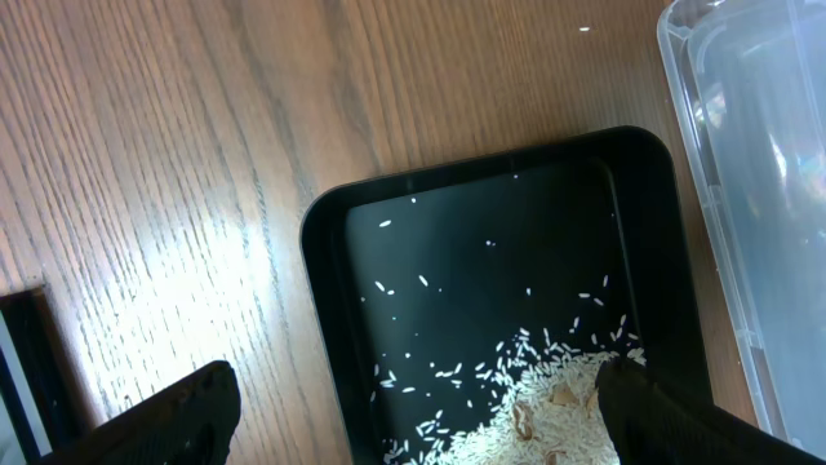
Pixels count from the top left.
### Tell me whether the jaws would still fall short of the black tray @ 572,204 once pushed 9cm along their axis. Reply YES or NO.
YES

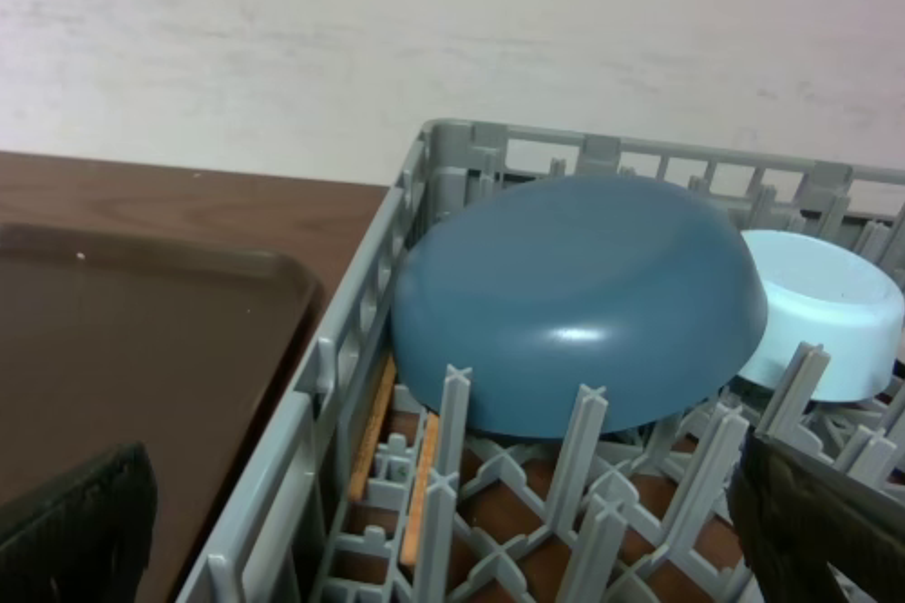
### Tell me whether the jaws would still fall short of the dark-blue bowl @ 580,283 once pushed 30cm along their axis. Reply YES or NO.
NO

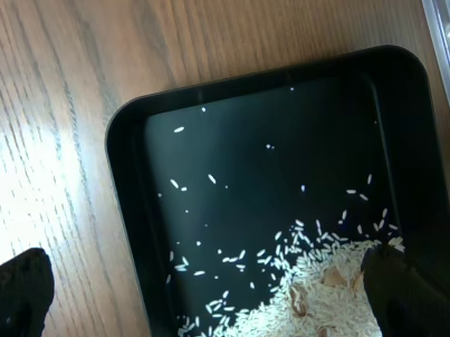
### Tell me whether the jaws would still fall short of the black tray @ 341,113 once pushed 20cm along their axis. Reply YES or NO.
NO

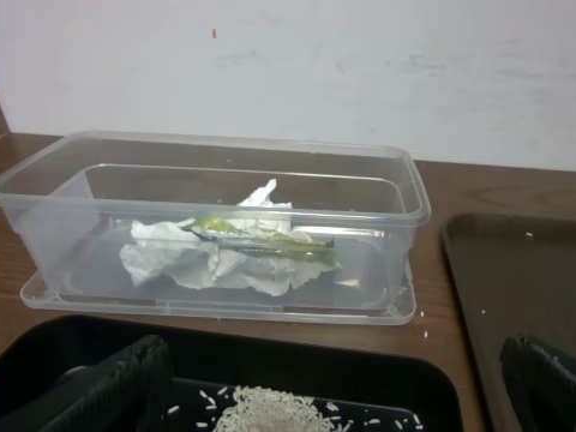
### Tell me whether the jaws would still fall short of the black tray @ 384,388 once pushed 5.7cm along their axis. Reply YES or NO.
YES

